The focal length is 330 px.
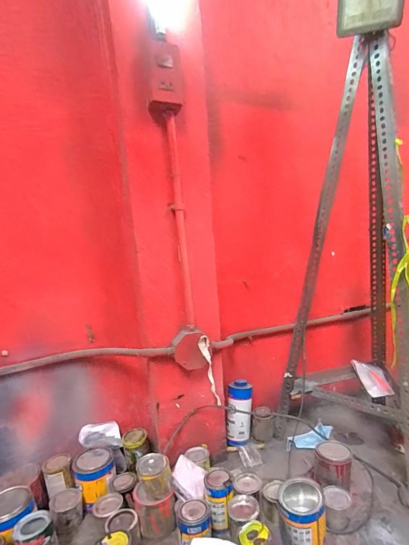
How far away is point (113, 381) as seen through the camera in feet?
3.104

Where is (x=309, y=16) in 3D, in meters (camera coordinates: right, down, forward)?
(0.319, -0.741, 1.047)

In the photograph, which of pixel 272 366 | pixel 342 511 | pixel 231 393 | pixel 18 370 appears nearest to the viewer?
pixel 342 511

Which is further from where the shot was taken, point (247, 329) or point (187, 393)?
point (247, 329)

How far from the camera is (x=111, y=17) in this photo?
798 mm

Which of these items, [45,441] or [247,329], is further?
[247,329]

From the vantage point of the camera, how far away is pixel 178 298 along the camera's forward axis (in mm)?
863

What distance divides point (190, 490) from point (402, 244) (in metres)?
0.798

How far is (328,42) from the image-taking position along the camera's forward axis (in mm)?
1062

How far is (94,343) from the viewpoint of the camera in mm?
919

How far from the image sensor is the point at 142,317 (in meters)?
0.861

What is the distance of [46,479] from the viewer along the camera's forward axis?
0.808 meters

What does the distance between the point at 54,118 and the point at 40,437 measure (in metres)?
0.821

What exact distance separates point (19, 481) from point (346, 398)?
0.906 meters

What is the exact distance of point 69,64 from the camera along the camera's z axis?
0.869 m

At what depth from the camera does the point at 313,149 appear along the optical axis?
3.573ft

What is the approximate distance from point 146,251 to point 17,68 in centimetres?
47.7

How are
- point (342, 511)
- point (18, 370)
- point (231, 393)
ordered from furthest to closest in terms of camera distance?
point (231, 393) > point (18, 370) > point (342, 511)

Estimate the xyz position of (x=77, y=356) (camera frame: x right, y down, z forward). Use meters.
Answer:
(-0.338, 0.234, 0.895)

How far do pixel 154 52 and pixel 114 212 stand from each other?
1.219 feet

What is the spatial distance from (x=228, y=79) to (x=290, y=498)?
1167 mm

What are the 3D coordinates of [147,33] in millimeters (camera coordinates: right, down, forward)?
(-111, -488, 774)
